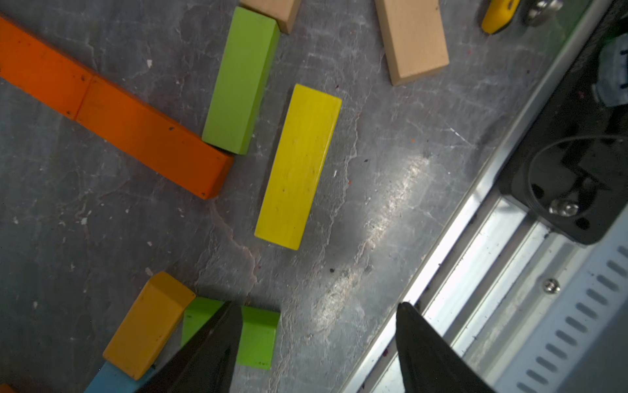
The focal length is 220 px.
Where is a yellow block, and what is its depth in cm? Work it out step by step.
Location: (299, 166)
Opposite edges: (274, 160), (321, 174)
Span in the image = √((321 − 274)² + (174 − 160)²) = 49 px
Actual span ≈ 2.9 cm
Distance from the camera = focal length × actual span ÷ span in the image = 220 × 2.9 ÷ 49 = 13.0 cm
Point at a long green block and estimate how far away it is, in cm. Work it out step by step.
Location: (240, 80)
Opposite edges: (218, 75), (264, 87)
Span in the image = √((264 − 218)² + (87 − 75)²) = 48 px
Actual span ≈ 2.7 cm
Distance from the camera = focal length × actual span ÷ span in the image = 220 × 2.7 ÷ 48 = 12.4 cm
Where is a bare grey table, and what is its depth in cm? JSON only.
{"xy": [373, 170], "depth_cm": 14.2}
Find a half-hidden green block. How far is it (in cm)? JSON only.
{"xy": [258, 337], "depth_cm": 13.8}
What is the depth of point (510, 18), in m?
0.122
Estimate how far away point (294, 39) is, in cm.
13.5
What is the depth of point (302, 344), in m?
0.154
